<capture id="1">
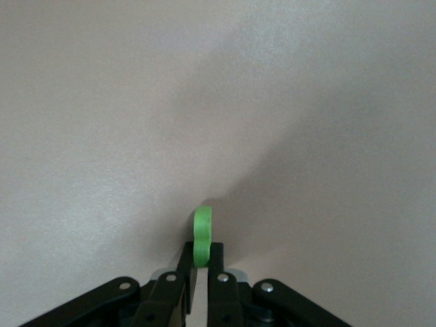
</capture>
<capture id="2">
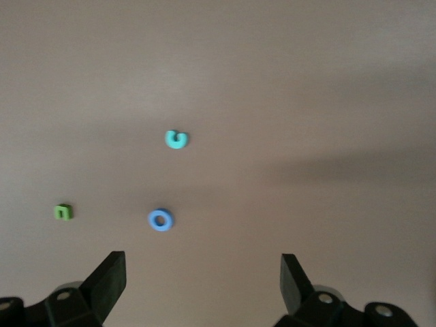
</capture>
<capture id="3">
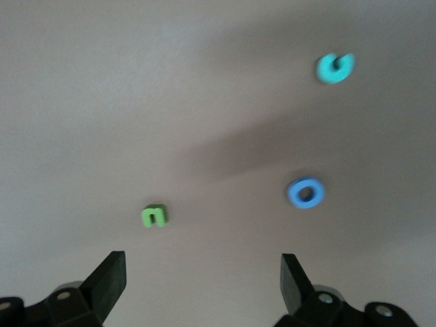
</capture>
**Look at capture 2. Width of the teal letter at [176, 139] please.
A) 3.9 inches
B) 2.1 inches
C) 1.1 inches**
C) 1.1 inches

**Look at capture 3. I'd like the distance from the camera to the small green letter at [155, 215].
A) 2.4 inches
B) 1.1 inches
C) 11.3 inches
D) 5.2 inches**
C) 11.3 inches

